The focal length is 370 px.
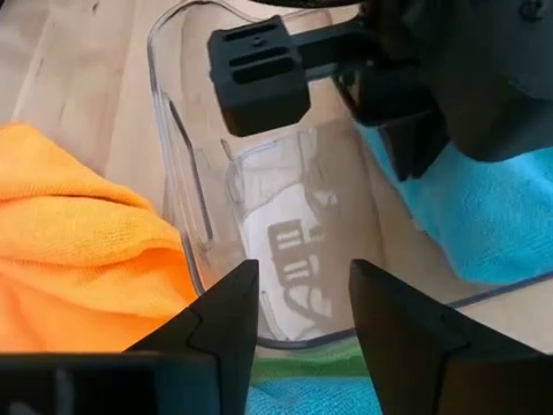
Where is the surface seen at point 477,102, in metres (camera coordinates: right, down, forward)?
(0.055, -0.029, 0.102)

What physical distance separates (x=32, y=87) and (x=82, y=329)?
0.765 feet

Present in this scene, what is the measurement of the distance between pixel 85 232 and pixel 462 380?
0.202 metres

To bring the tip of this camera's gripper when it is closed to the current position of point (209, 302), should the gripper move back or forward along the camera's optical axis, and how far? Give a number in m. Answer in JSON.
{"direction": "back", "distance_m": 0.033}

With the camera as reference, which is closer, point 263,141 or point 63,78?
point 263,141

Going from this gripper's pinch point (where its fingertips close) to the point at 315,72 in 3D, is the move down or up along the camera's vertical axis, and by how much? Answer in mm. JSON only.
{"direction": "up", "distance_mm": 74}

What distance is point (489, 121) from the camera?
0.100 metres

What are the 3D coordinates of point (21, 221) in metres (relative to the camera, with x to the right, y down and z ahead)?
(-0.147, 0.008, 0.213)

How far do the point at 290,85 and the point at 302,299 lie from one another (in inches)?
4.86

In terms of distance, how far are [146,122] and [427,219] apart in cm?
21.4

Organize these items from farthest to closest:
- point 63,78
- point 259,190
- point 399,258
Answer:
1. point 63,78
2. point 259,190
3. point 399,258

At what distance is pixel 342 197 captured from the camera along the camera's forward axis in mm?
241

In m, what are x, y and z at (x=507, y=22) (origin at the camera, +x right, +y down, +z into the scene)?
(0.056, -0.045, 0.091)

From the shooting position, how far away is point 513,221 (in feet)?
0.559

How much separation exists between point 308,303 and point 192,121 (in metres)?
0.162

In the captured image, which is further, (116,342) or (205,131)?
(205,131)

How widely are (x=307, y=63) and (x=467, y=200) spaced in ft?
0.328

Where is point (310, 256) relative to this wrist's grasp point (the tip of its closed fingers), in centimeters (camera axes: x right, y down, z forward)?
(1.1, 1.0, 11.5)

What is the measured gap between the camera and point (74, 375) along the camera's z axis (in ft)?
0.114

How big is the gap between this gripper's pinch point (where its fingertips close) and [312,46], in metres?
0.090

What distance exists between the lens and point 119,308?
191mm

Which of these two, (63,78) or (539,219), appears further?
(63,78)

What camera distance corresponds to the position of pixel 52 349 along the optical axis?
0.658ft

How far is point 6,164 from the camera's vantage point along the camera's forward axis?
0.738ft

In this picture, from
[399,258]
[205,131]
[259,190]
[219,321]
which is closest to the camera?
[219,321]

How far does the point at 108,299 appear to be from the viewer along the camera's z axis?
0.196 metres

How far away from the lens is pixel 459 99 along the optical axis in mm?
109
